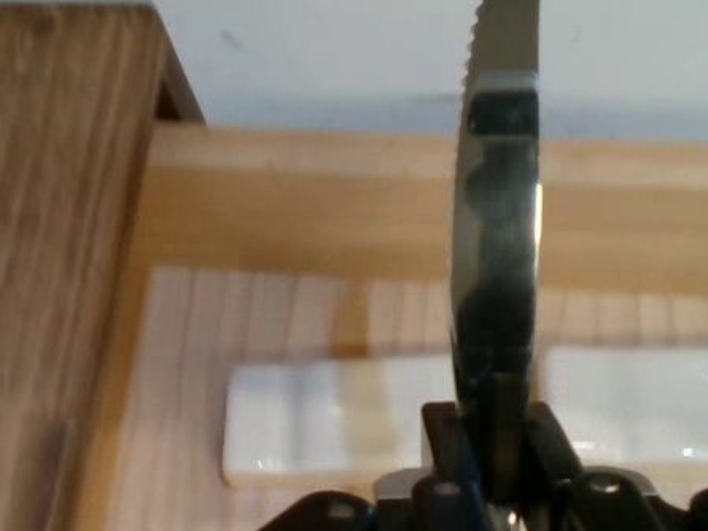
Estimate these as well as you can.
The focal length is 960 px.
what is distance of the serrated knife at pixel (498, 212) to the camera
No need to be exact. about 15 cm
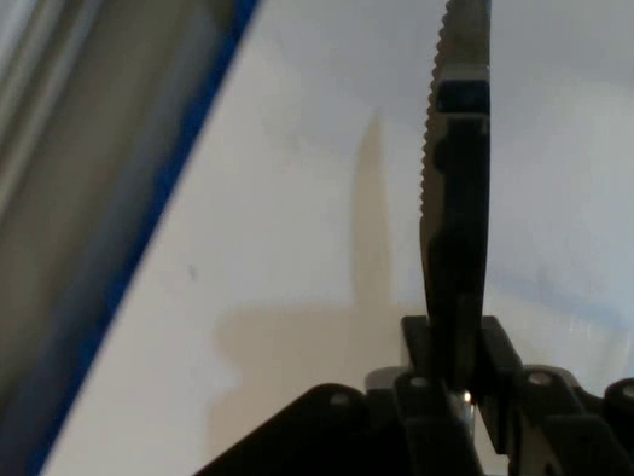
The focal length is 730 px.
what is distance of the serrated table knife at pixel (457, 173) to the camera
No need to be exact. about 14 cm
